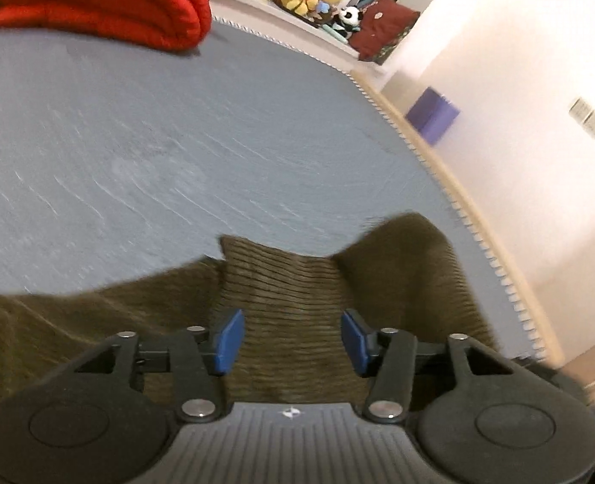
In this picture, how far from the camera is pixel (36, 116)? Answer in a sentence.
Pixel (36, 116) is at a depth of 273mm.
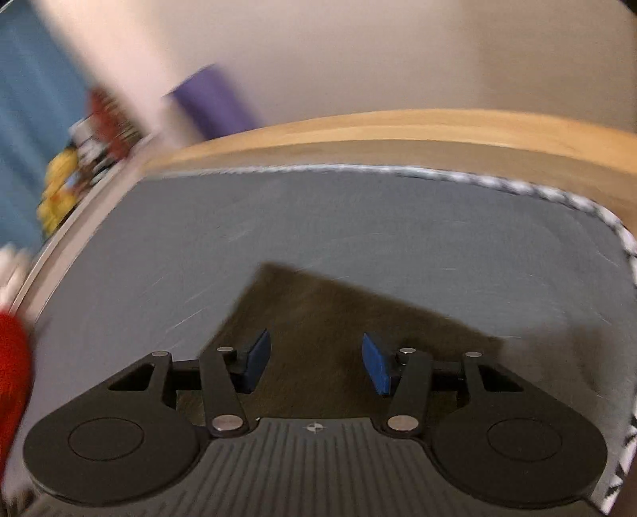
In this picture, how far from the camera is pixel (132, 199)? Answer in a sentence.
Pixel (132, 199) is at a depth of 714mm.
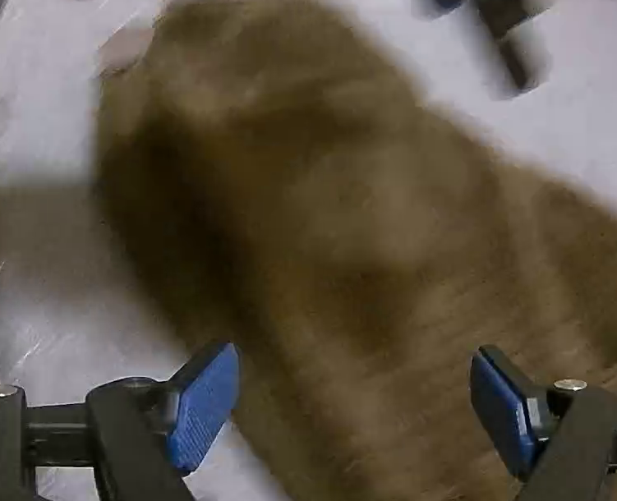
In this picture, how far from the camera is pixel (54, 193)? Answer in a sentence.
Pixel (54, 193) is at a depth of 318mm.
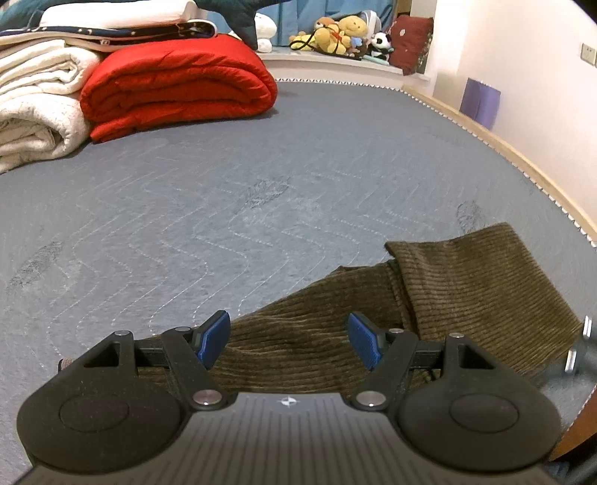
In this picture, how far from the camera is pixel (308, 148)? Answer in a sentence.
Pixel (308, 148) is at a depth of 554mm.
